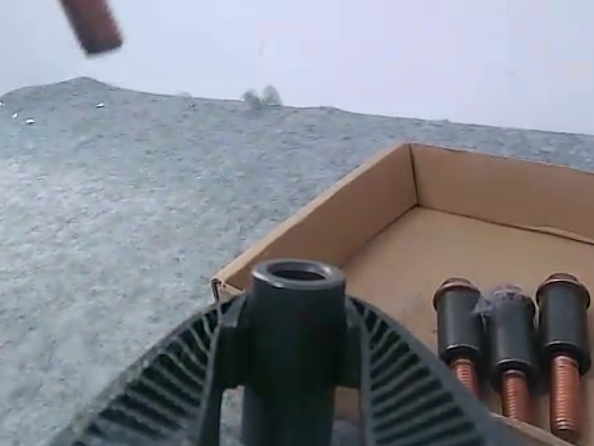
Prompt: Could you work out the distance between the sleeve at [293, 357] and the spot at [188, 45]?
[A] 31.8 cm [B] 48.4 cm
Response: [B]

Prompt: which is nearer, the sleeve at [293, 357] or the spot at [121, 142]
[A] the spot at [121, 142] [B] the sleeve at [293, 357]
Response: [B]

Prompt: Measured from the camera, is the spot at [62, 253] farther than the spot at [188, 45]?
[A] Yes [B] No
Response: [B]

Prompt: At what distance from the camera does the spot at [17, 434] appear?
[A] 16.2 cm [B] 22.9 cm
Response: [B]

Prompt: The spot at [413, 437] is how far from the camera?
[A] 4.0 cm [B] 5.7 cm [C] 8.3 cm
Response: [C]

